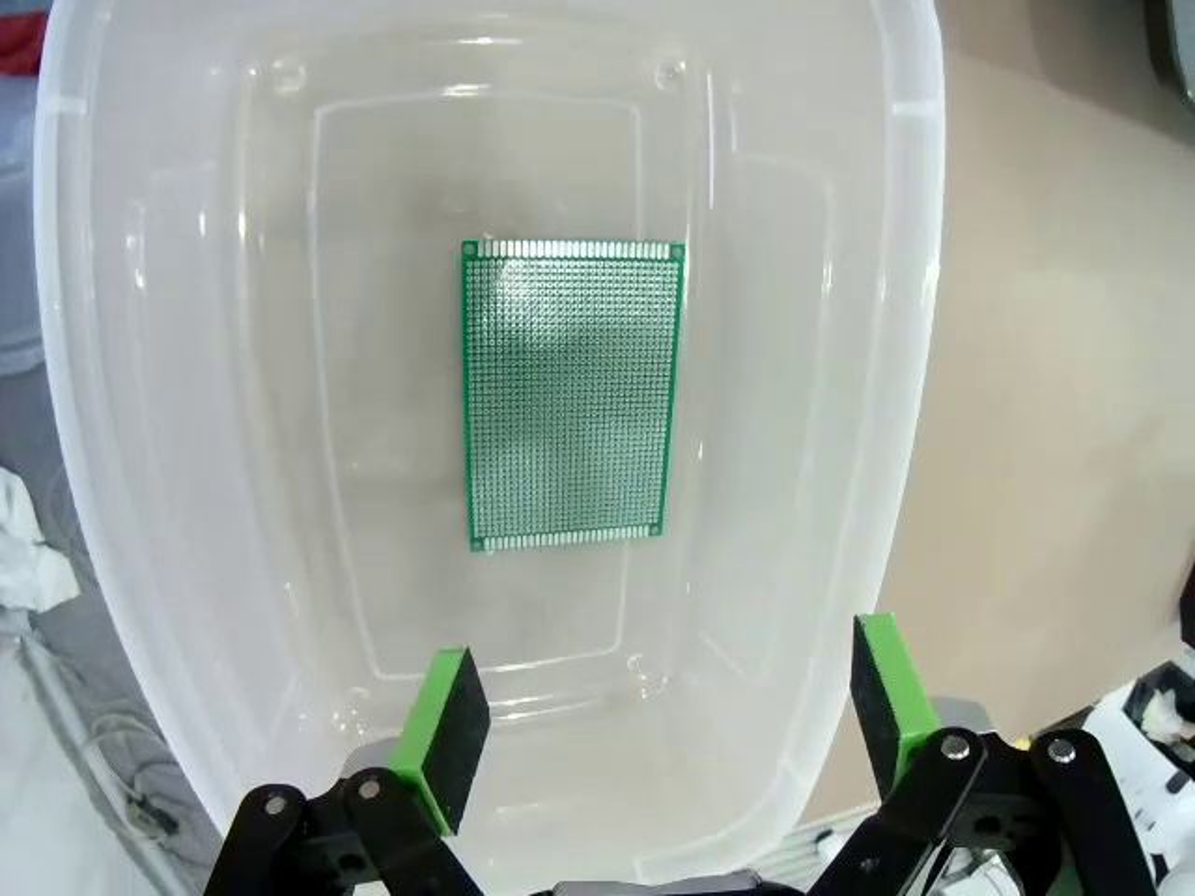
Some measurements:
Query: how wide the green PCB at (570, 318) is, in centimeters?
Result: 8.0
